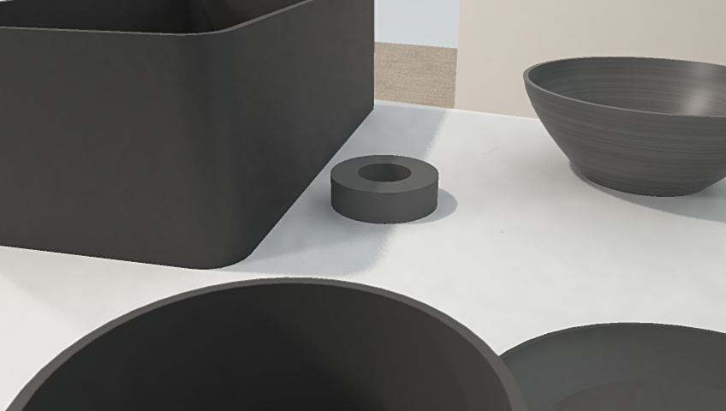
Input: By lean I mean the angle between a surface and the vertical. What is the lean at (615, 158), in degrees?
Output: roughly 37 deg
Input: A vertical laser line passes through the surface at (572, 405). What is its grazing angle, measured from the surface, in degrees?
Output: roughly 90 deg
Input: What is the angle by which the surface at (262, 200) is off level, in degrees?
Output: roughly 90 deg
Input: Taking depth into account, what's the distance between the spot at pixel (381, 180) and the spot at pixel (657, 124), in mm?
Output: roughly 159 millimeters
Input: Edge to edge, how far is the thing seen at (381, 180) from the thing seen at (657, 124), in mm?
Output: roughly 76 millimeters
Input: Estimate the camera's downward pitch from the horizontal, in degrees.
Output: roughly 23 deg
